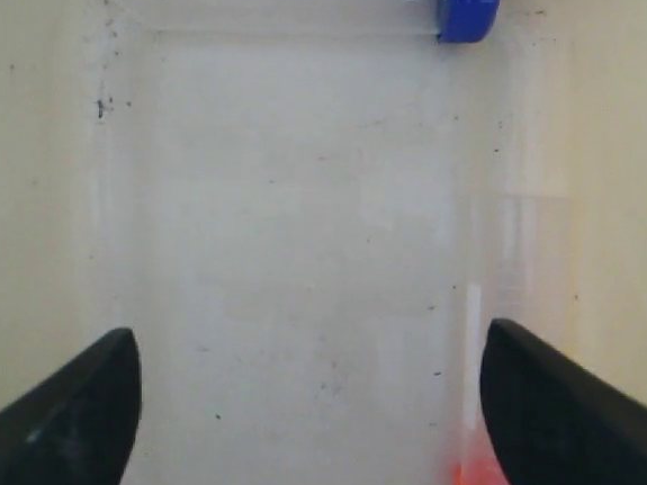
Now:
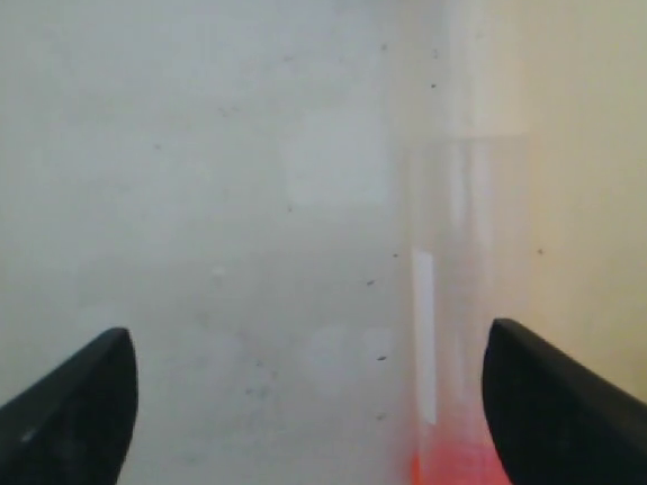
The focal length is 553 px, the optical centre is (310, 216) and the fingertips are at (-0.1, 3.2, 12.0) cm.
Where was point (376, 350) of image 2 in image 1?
[432, 366]
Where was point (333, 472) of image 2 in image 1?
[389, 467]
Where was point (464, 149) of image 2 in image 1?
[516, 203]
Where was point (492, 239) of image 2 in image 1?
[533, 279]
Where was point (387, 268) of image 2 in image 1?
[446, 297]
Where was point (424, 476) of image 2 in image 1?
[463, 476]
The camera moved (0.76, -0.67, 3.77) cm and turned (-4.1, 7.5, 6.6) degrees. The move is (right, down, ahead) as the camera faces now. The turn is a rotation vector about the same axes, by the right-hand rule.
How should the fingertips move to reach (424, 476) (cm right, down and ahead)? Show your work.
In image 1: (463, 476)
Lens distortion: small
Corrected for the turn = (463, 476) rotated by (4.1, -7.5, -6.6) degrees = (409, 409)
Disparity in y = 409 - 476 = -67 px
Pixels from centre = 409 - 216 = 193 px
Depth = (focal length · move down - pixels from centre · move ahead) / disparity = (553 · (-0.67) - 193 · 3.77) / (-67) = (-370.51 - 727.61) / (-67) = -1098.12 / (-67) = 16.4 cm
Right of the camera = (x - centre x) · depth / focal length = (424 - 310) · 16.4 / 553 = 3.4 cm
Down from the camera = (y - centre y) · depth / focal length = (476 - 216) · 16.4 / 553 = 7.7 cm
Offset = (right, down, depth) - fingertips = (3.4, 7.7, 16.4) - (-0.1, 3.2, 12.0) = (3.5, 4.5, 4.4) cm
Between the fingers? no
